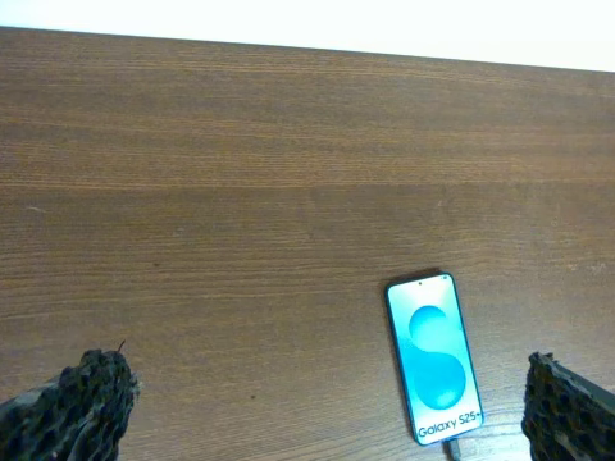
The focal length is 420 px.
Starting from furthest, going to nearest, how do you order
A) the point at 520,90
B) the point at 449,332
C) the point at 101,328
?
1. the point at 520,90
2. the point at 449,332
3. the point at 101,328

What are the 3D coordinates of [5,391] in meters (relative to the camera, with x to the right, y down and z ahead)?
(-0.238, 0.127, 0.344)

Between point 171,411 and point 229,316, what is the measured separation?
0.092 metres

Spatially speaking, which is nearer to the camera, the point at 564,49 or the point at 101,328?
the point at 101,328

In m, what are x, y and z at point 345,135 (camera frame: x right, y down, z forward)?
(0.040, -0.100, 0.434)

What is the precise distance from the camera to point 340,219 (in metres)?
0.418

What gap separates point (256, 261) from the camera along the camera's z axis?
0.396m

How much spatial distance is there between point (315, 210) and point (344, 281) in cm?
7.5

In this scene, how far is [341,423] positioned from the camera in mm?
387

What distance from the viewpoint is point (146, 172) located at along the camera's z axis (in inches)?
15.34

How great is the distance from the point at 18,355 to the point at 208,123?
253mm

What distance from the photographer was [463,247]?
0.439 metres

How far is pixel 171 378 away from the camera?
36.7 cm

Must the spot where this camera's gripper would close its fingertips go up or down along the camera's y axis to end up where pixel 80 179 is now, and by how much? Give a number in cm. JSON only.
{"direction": "up", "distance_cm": 7.8}

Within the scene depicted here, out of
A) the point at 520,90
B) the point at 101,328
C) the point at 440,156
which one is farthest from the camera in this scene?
the point at 520,90

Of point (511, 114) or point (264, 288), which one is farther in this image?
point (511, 114)

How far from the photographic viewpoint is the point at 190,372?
370 mm

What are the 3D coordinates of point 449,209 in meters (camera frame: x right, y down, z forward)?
(0.154, -0.023, 0.443)

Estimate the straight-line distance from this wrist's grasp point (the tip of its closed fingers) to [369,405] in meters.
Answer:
0.333

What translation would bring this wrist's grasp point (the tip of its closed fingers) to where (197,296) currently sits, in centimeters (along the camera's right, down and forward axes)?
(-10.3, 2.5, 28.6)

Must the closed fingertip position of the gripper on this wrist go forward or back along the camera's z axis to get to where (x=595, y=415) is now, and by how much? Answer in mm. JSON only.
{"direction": "back", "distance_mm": 25}

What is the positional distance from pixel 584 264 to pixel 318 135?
1.137 ft

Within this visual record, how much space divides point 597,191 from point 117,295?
54.4 cm

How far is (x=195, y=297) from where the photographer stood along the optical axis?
0.381 m

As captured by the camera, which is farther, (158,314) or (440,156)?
(440,156)

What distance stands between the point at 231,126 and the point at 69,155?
0.471 ft

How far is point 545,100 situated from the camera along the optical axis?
49.2 centimetres
